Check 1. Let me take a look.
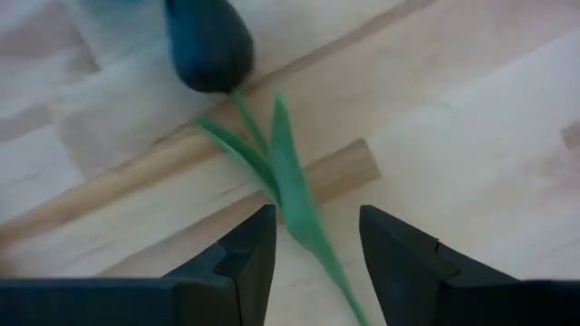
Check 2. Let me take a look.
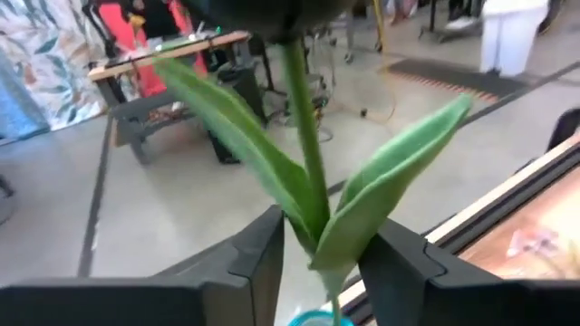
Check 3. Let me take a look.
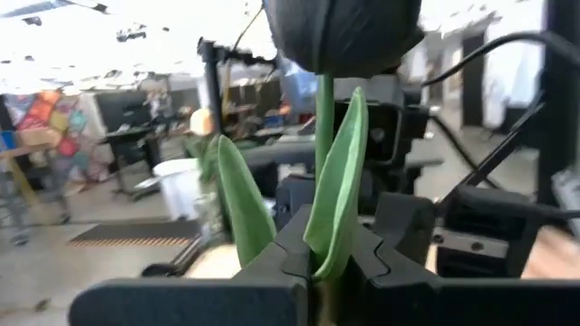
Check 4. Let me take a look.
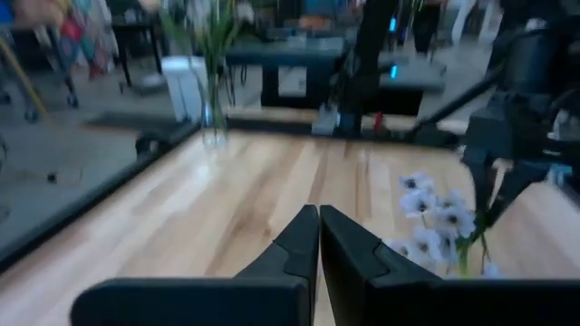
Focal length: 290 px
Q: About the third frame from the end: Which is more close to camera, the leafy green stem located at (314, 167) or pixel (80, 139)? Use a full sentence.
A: Of the two, the leafy green stem located at (314, 167) and pixel (80, 139), the one nearest the camera is the leafy green stem located at (314, 167).
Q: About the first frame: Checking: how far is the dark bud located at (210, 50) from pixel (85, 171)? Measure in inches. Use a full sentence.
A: Going straight from the dark bud located at (210, 50) to pixel (85, 171) covers 4 inches.
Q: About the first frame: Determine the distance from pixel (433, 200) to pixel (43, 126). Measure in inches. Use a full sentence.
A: The straight-line distance between pixel (433, 200) and pixel (43, 126) is 8 inches.
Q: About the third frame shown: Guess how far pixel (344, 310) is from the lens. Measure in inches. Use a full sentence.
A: The distance from the camera to pixel (344, 310) comes out to 3 inches.
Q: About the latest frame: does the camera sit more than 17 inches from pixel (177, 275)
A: no
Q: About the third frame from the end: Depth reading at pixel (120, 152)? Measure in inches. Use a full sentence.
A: From where the picture was taken, pixel (120, 152) is about 112 inches away.
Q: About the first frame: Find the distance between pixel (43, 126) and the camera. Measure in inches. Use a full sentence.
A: The depth at pixel (43, 126) is 6 inches.
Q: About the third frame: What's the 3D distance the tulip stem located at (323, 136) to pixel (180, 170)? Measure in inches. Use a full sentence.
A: A straight line from the tulip stem located at (323, 136) to pixel (180, 170) would be 119 inches long.
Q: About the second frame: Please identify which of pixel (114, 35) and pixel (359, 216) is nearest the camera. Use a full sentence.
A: The nearer to the camera, of pixel (114, 35) and pixel (359, 216), is pixel (359, 216).
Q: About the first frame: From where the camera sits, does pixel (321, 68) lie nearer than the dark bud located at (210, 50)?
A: no
